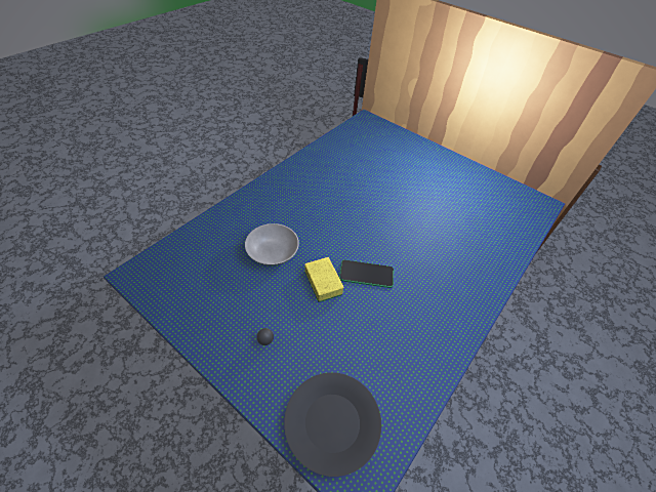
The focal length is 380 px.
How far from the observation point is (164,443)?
1.624 metres

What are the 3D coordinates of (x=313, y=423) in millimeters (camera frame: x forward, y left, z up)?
(833, 33, -395)

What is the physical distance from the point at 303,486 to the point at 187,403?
640mm

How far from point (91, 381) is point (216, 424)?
0.643 meters

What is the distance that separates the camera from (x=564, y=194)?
1.355 meters

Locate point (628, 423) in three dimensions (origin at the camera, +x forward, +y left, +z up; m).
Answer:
(1.794, -1.438, -0.850)

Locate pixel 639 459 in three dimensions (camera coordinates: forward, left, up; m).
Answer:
(1.694, -1.404, -0.965)

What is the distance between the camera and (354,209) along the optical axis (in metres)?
1.286

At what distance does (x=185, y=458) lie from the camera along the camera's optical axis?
1591 millimetres

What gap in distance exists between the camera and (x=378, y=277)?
3.601ft

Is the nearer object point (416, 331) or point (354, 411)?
point (354, 411)

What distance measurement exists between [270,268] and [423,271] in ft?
1.512

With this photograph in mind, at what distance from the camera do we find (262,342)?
92.3 centimetres

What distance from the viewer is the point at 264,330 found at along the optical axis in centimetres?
93.0

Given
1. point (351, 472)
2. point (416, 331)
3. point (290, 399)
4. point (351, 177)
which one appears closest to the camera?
point (351, 472)

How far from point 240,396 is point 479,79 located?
1267 mm

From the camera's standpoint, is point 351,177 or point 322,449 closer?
point 322,449

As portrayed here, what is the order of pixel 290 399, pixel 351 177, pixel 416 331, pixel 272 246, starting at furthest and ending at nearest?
pixel 351 177 > pixel 272 246 > pixel 416 331 > pixel 290 399

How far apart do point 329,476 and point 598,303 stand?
2183 mm

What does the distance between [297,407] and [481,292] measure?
2.019 ft

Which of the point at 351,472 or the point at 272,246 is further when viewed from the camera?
the point at 272,246

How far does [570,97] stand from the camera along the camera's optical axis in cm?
117.3

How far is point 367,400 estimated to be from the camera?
2.828ft
